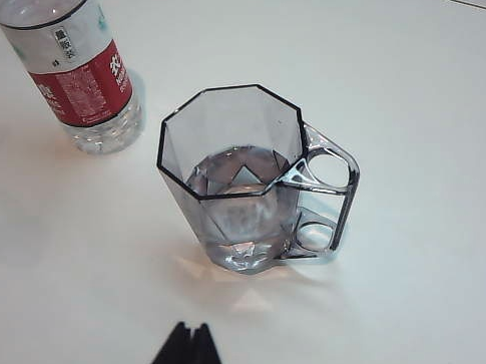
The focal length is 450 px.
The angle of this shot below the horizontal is 55 degrees.
